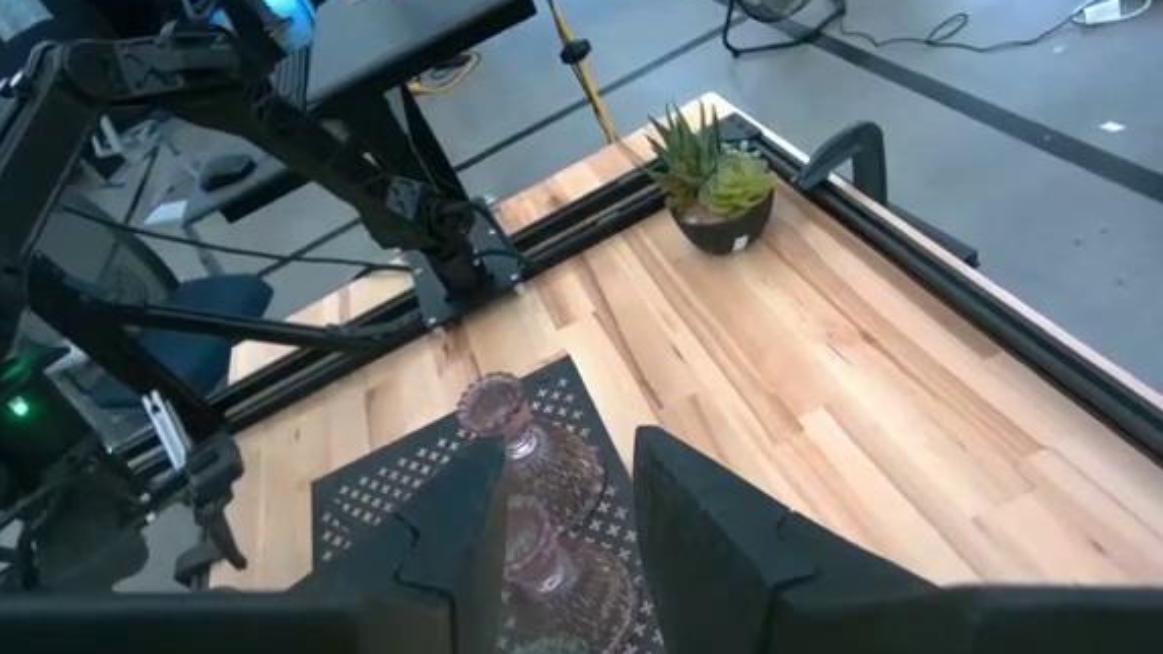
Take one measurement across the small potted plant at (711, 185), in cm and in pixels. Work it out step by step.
Physical span: about 15.9 cm
Edge pixels: (652, 123), (759, 235)
Apparent span = sqrt((759 - 652)^2 + (235 - 123)^2) = 155 px
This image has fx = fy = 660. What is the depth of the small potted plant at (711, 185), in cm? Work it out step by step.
Depth = focal length * physical span / apparent span = 660 * 15.9 / 155 = 67.7 cm
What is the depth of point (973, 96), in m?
1.95
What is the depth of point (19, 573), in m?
0.41
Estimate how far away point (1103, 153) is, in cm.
162.1
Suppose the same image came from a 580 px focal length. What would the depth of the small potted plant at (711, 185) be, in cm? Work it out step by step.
Depth = focal length * physical span / apparent span = 580 * 15.9 / 155 = 59.5 cm
